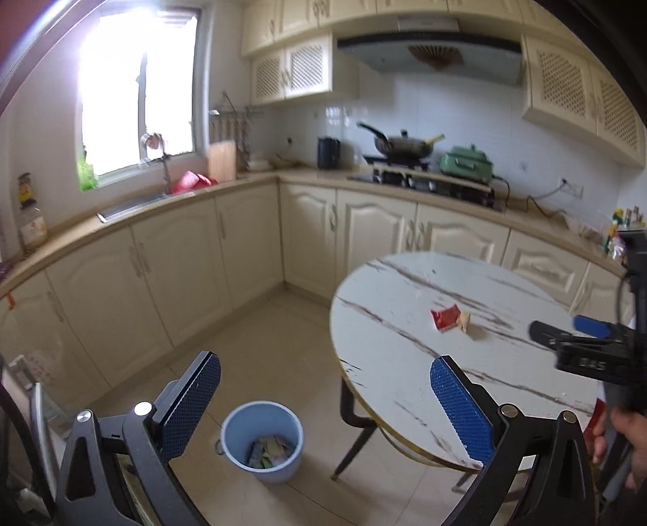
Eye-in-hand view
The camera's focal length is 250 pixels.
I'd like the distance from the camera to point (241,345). 1.274 m
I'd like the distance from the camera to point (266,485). 0.652 m
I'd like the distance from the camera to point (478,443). 0.065 m
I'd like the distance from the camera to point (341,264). 1.497 m
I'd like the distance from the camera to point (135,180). 1.199 m
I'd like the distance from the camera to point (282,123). 1.990 m
